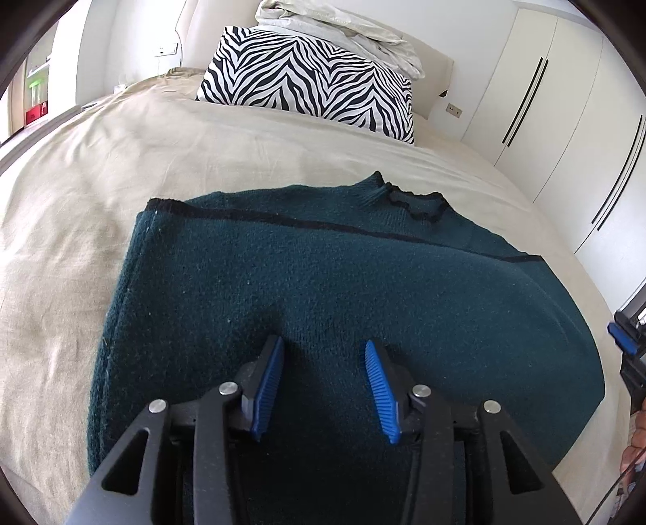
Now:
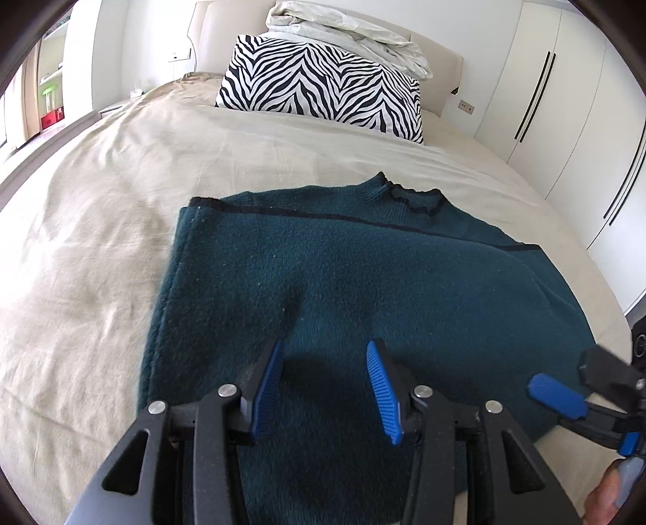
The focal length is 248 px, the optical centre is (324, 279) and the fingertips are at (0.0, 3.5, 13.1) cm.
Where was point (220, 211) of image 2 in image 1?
[181, 216]
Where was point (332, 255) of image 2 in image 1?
[322, 283]
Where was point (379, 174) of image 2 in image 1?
[375, 173]
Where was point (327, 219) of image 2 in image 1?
[317, 229]
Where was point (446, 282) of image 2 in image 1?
[458, 305]
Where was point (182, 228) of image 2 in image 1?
[135, 239]
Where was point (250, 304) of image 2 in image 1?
[218, 349]
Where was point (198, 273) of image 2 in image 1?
[152, 303]
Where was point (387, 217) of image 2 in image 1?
[385, 224]
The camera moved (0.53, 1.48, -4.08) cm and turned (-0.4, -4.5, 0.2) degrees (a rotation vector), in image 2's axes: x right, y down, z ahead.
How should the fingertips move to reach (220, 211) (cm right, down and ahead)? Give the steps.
Same point in image 1: (181, 216)
Lens distortion: too large to triangulate
Depth by eye ≈ 18.1 cm
Right of the camera ≈ -8.3 cm
Down from the camera ≈ -5.4 cm
Offset = (right, down, depth) − fingertips = (-8.3, -5.4, 18.1) − (0.0, 3.5, 13.1) = (-8.3, -8.9, 5.0) cm
If I closed now, would that point be between the fingertips? no
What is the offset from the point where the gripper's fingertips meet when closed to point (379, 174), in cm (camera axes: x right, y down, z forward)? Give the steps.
Same point in image 1: (375, 173)
Lens distortion: small
With the camera's turn undone = (375, 173) rotated by (0.4, 4.5, -0.2) degrees = (395, 169)
Parallax in x = 395 − 379 = 16 px
Pixels from centre = 395 − 324 = 71 px
Depth = (focal length × move right − pixels from centre × move ahead) ÷ parallax = (248 × 0.53 − 71 × (-4.08)) ÷ 16 = (131.44 − (-289.68)) ÷ 16 = 421.12 ÷ 16 = 26.3 cm
Right of the camera ≈ 6.4 cm
Down from the camera ≈ -12.1 cm
Offset = (right, down, depth) − fingertips = (6.4, -12.1, 26.3) − (0.0, 3.5, 13.1) = (6.4, -15.6, 13.2) cm
If I closed now, would that point be between the fingertips? no
